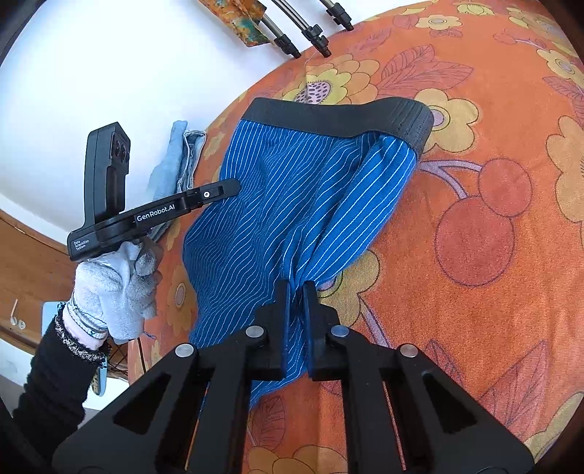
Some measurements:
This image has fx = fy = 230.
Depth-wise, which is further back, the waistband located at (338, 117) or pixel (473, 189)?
The waistband located at (338, 117) is deeper.
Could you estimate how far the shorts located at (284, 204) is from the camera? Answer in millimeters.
Its depth is about 160mm.
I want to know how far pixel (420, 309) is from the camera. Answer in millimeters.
I'd estimate 94mm.
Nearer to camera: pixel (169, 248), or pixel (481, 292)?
pixel (481, 292)
